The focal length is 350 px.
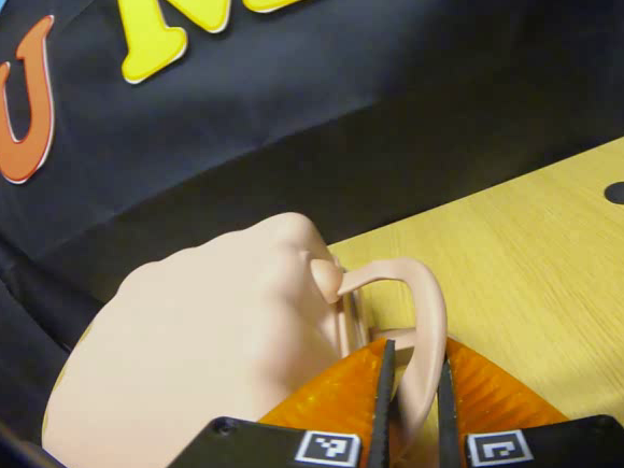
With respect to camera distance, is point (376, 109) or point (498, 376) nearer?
point (498, 376)

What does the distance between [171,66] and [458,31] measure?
0.33 m

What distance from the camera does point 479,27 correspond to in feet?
0.86

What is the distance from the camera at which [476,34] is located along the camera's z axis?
266 mm

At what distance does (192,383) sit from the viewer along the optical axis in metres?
0.13

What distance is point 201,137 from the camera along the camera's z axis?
36.9 centimetres

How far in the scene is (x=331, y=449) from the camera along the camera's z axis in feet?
0.21

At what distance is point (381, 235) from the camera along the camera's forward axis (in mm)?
426

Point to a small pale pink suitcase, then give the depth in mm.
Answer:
[209, 346], 144 mm

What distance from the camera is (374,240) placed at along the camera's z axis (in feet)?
1.39

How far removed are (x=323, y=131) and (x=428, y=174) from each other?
5.22 inches

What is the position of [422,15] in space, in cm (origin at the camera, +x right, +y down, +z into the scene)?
(9.4, -25.1, 26.6)

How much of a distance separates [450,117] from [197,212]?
0.33 metres

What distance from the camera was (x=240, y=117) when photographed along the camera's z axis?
0.35 metres

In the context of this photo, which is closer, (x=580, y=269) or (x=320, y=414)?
(x=320, y=414)

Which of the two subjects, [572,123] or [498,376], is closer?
[498,376]

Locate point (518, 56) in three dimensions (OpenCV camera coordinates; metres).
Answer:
(0.209, -0.220, 0.270)

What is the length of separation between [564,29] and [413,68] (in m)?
0.19
